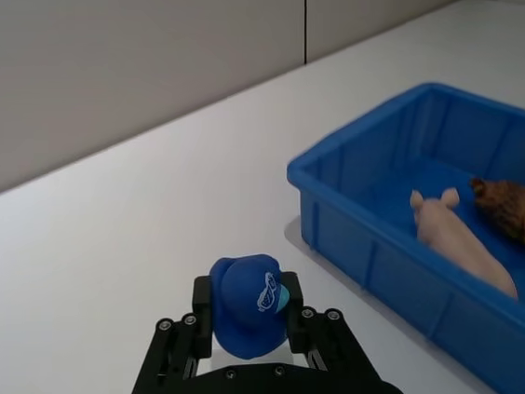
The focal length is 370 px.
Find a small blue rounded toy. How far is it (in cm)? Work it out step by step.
Pixel: (250, 296)
Edges: (213, 308), (284, 305)
Apparent size = √((284 - 213)² + (308 - 305)²) = 71 px
True size ≈ 3.2 cm
Distance = focal length · true size / apparent size = 370 · 3.2 / 71 = 16.7 cm
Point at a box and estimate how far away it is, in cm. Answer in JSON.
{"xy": [435, 137], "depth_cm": 32.9}
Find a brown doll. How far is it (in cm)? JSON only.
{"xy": [499, 198], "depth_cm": 25.7}
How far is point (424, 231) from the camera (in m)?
0.231
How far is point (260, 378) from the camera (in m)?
0.117
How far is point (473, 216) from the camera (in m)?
0.283
